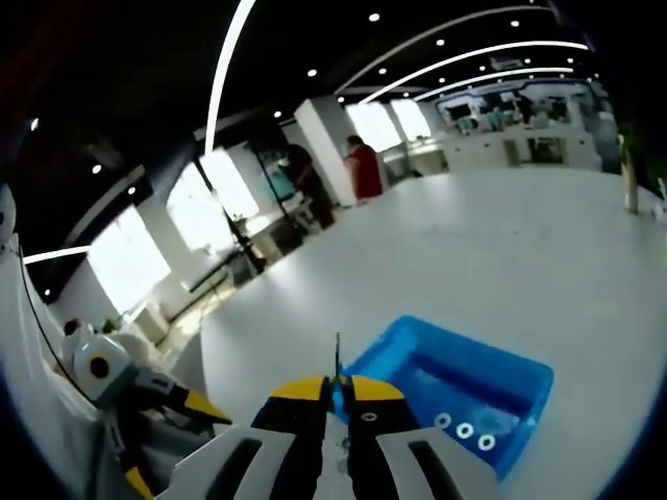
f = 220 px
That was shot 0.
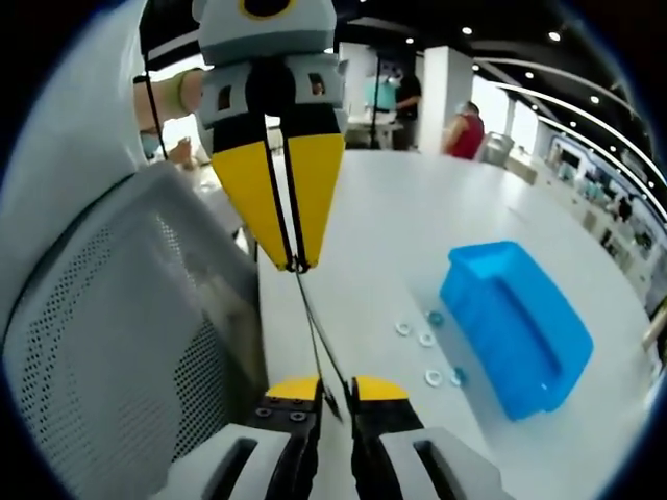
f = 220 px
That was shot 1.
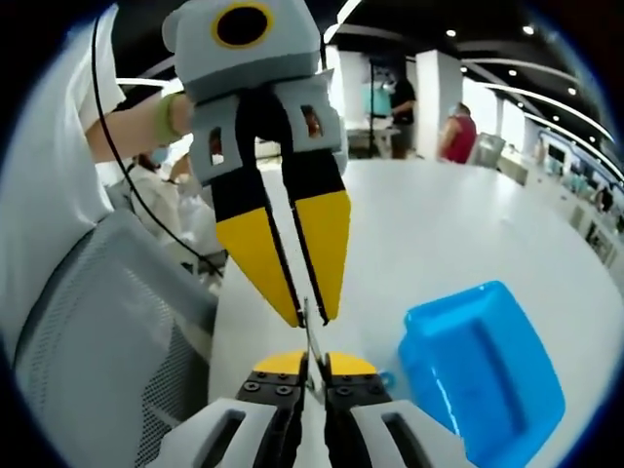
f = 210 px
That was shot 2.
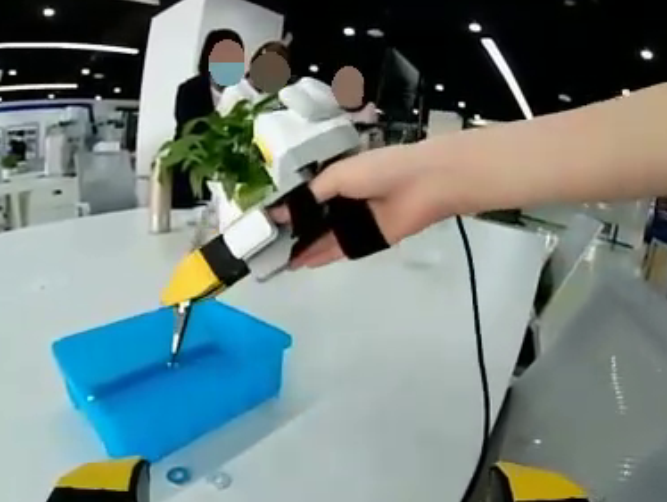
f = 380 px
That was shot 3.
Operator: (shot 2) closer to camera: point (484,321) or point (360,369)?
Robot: point (360,369)
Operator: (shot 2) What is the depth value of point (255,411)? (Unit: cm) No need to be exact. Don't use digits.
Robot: five centimetres
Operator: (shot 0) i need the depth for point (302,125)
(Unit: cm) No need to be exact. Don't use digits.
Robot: three hundred sixty-one centimetres
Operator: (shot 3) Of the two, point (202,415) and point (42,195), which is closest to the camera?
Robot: point (202,415)
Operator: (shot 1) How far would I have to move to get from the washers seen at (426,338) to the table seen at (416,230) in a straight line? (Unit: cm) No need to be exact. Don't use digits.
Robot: eighteen centimetres
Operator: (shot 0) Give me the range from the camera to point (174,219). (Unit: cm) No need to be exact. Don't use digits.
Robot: three hundred eleven centimetres
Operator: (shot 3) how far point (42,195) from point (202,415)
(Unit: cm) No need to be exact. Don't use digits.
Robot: two hundred eighty-five centimetres
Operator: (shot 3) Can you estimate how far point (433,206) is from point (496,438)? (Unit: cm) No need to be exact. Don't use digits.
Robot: twenty centimetres
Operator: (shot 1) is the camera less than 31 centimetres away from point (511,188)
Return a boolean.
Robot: false
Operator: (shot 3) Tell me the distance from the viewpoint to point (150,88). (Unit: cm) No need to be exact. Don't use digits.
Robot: three hundred three centimetres
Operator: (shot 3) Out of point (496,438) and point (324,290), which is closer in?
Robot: point (496,438)
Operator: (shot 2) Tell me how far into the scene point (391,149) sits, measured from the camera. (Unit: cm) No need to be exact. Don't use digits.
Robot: two hundred fifteen centimetres
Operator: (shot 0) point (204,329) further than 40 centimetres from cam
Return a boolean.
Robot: true
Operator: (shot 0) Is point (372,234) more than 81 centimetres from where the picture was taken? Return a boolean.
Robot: false
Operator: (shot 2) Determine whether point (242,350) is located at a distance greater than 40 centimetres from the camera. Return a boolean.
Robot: false
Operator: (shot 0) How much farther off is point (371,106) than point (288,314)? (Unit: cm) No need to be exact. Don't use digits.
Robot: three hundred sixty-eight centimetres
